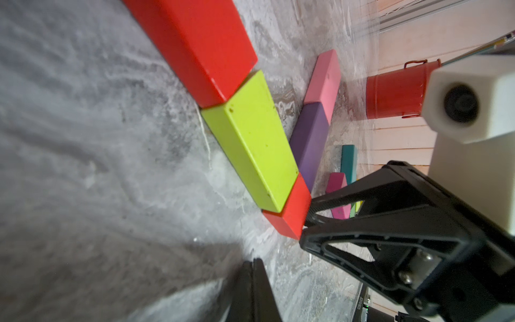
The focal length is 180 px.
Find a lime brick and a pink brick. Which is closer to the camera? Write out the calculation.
Lime brick: at (244, 122), depth ≈ 7.0 cm
Pink brick: at (324, 83), depth ≈ 14.4 cm
Comparison: 7.0 < 14.4
Closer to the camera: lime brick
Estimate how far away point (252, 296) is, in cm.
6.9
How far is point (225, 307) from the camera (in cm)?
8.7
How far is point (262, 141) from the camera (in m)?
0.080
